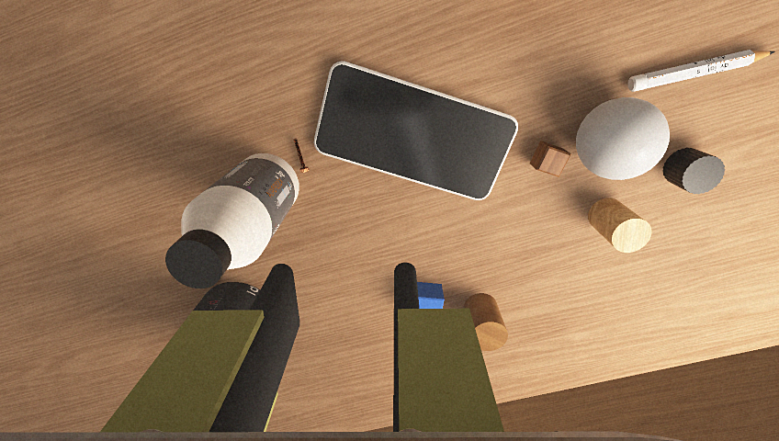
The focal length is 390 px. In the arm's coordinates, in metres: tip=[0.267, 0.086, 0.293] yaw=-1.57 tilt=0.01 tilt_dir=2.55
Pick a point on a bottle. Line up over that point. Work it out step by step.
Bottle: pixel (232, 220)
Spot straight below the gripper: (378, 139)
Offset right in the image ≈ -0.080 m
Offset up in the image ≈ -0.023 m
Image right, in the arm's axes = (cos(yaw), sin(yaw)) = (cos(-1.57), sin(-1.57)) = (0.001, -1.000)
Image up, in the arm's axes = (-sin(yaw), cos(yaw)) = (1.000, 0.001)
Move = offset right × image right + offset up × image up = -0.080 × (0.001, -1.000) + (-0.023) × (1.000, 0.001) = (-0.023, 0.080) m
Goal = tip + move = (0.267, 0.086) + (-0.023, 0.080) = (0.244, 0.166) m
Length of the move = √((-0.023)² + 0.080²) = 0.083 m
Already lined up (within 0.02 m)? 0.083 ≥ 0.02, so no
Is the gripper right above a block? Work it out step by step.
Block: pixel (549, 159)
Spot straight below the gripper: (378, 139)
Offset right in the image ≈ 0.128 m
Offset up in the image ≈ -0.014 m
Image right, in the arm's axes = (cos(yaw), sin(yaw)) = (cos(-1.57), sin(-1.57)) = (0.001, -1.000)
Image up, in the arm's axes = (-sin(yaw), cos(yaw)) = (1.000, 0.001)
Move = offset right × image right + offset up × image up = 0.128 × (0.001, -1.000) + (-0.014) × (1.000, 0.001) = (-0.014, -0.128) m
Goal = tip + move = (0.267, 0.086) + (-0.014, -0.128) = (0.253, -0.042) m
Length of the move = √((-0.014)² + (-0.128)²) = 0.129 m
Lined up (within 0.02 m)? 0.129 ≥ 0.02, so no
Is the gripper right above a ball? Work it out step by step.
Ball: pixel (622, 138)
Spot straight below the gripper: (378, 139)
Offset right in the image ≈ 0.160 m
Offset up in the image ≈ 0.009 m
Image right, in the arm's axes = (cos(yaw), sin(yaw)) = (cos(-1.57), sin(-1.57)) = (0.001, -1.000)
Image up, in the arm's axes = (-sin(yaw), cos(yaw)) = (1.000, 0.001)
Move = offset right × image right + offset up × image up = 0.160 × (0.001, -1.000) + 0.009 × (1.000, 0.001) = (0.009, -0.160) m
Goal = tip + move = (0.267, 0.086) + (0.009, -0.160) = (0.276, -0.074) m
Length of the move = √(0.009² + (-0.160)²) = 0.160 m
Lined up (within 0.02 m)? 0.160 ≥ 0.02, so no
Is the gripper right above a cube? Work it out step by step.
Cube: pixel (430, 295)
Spot straight below the gripper: (378, 139)
Offset right in the image ≈ 0.042 m
Offset up in the image ≈ -0.135 m
Image right, in the arm's axes = (cos(yaw), sin(yaw)) = (cos(-1.57), sin(-1.57)) = (0.001, -1.000)
Image up, in the arm's axes = (-sin(yaw), cos(yaw)) = (1.000, 0.001)
Move = offset right × image right + offset up × image up = 0.042 × (0.001, -1.000) + (-0.135) × (1.000, 0.001) = (-0.135, -0.042) m
Goal = tip + move = (0.267, 0.086) + (-0.135, -0.042) = (0.132, 0.044) m
Length of the move = √((-0.135)² + (-0.042)²) = 0.141 m
Lined up (within 0.02 m)? 0.141 ≥ 0.02, so no
